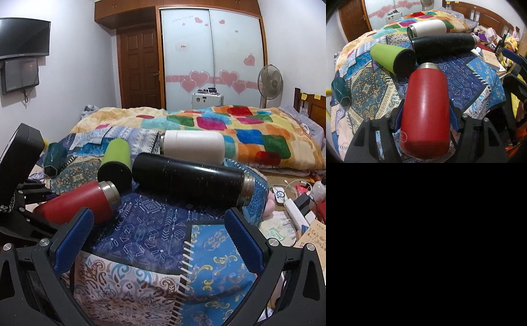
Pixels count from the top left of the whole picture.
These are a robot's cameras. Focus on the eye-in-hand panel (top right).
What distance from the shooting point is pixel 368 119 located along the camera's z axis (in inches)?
2.34

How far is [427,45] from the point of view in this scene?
0.166 metres

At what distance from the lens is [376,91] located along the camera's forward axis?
0.158m

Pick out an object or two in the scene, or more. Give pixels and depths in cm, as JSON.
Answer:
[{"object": "green cup", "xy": [388, 56], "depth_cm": 13.9}, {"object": "black flask", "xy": [444, 43], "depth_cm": 17.2}, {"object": "white cup", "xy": [427, 28], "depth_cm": 21.1}, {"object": "red cup", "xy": [426, 108], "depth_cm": 7.3}, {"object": "patterned cloth", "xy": [464, 80], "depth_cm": 16.2}]

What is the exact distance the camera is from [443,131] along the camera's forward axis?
64 millimetres

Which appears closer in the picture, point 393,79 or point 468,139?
point 468,139

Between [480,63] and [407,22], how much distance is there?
0.731 meters

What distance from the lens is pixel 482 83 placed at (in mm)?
154

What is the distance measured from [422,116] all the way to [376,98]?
13.8 centimetres

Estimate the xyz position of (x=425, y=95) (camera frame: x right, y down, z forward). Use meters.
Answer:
(-0.002, 0.016, 0.081)

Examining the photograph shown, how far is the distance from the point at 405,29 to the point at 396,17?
1211mm

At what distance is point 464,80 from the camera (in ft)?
0.535

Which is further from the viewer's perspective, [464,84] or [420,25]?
[420,25]

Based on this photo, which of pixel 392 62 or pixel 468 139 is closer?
pixel 468 139

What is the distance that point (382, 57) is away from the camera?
0.501 ft

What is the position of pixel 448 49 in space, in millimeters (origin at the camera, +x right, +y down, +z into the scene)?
(56, -82, 187)

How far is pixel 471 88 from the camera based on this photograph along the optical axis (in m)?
0.147

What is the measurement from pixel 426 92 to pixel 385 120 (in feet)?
0.180
